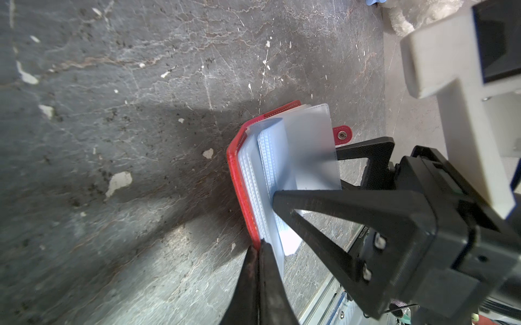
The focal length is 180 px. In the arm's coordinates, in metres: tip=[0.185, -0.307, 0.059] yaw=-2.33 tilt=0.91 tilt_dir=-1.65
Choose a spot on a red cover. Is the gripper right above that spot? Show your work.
Red cover: pixel (234, 168)
Going straight down, the gripper lands at: (210, 234)
Offset right in the image ≈ -0.015 m (as if seen from straight overhead; perspective puts the point's pixel right of the landing spot)
Offset up in the image ≈ 0.044 m
Image right, in the arm's axes = (cos(yaw), sin(yaw)) = (cos(-2.33), sin(-2.33)) = (-0.688, -0.725)
Image up, in the arm's axes = (-sin(yaw), cos(yaw)) = (0.725, -0.688)
Move = offset right × image right + offset up × image up = -0.015 × (-0.688, -0.725) + 0.044 × (0.725, -0.688) = (0.042, -0.019) m
New position = tip + move = (0.185, -0.307) + (0.042, -0.019) = (0.227, -0.326) m
Length of the move = √(0.042² + (-0.019)²) = 0.046 m
Lined up (within 0.02 m)? 0.046 ≥ 0.02, so no
